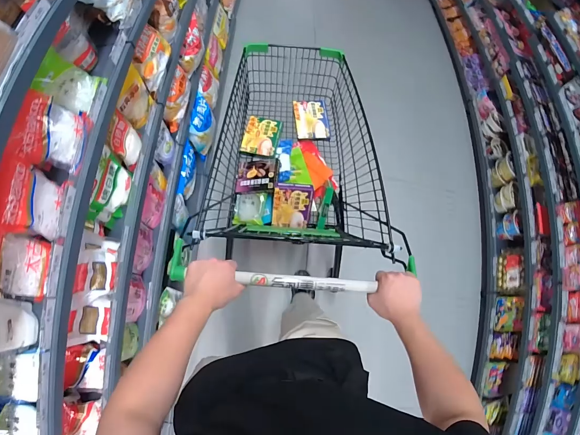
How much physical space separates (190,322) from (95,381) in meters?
0.467

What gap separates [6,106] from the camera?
31.2 cm

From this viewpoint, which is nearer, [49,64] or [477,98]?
[49,64]

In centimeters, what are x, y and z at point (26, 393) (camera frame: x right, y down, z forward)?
(-48.4, 32.5, 39.3)

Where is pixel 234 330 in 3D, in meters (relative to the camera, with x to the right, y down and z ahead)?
(-0.259, 0.546, 1.497)

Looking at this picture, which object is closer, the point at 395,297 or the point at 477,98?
the point at 395,297

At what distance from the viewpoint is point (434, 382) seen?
1.449ft

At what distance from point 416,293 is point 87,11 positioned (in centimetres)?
104.3

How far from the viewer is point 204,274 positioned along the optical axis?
0.578m

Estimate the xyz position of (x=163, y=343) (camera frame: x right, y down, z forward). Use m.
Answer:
(-0.193, 0.196, 0.452)

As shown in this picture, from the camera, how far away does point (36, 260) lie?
1.510ft

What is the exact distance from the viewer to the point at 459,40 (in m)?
1.991

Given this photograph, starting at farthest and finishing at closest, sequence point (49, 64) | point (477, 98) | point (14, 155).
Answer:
1. point (477, 98)
2. point (49, 64)
3. point (14, 155)

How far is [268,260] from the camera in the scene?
60.91 inches

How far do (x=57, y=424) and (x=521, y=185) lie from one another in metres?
2.102

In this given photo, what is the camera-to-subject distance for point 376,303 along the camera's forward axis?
626 millimetres

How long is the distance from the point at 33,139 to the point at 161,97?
0.584m

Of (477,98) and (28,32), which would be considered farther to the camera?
(477,98)

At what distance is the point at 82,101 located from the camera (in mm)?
584

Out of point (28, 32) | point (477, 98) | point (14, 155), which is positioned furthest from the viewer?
point (477, 98)

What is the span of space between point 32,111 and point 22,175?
13.8 centimetres

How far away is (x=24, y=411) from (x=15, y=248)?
0.326 m

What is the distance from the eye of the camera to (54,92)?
0.521 meters
